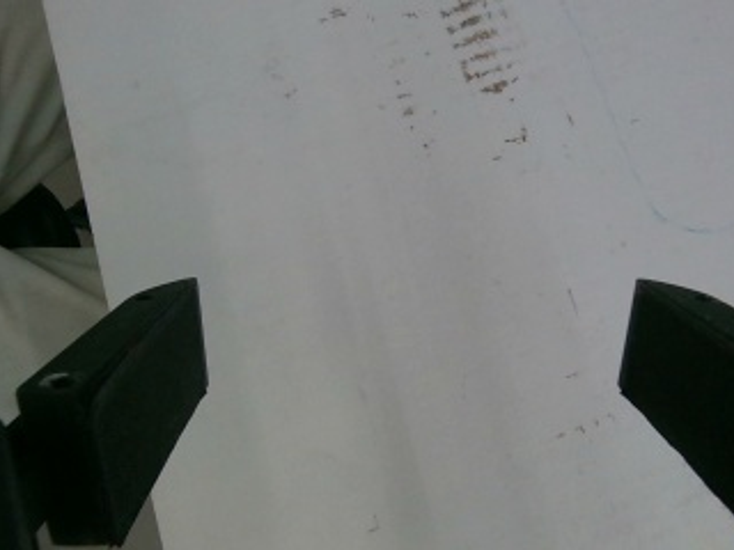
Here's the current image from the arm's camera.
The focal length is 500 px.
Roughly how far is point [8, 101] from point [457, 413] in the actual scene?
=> Around 459 mm, point to point.
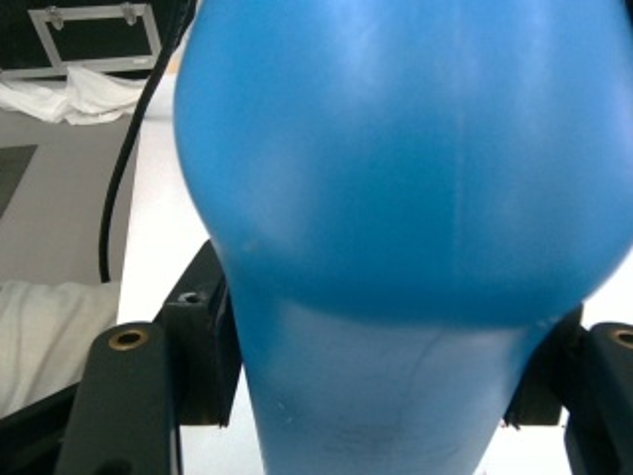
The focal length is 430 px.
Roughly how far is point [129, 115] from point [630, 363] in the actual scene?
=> Around 1920 mm, point to point.
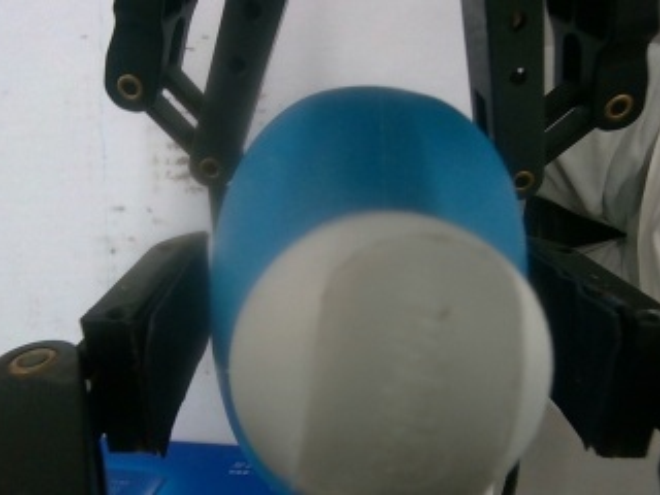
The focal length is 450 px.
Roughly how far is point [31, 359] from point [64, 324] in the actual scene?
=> Around 301 mm, point to point.
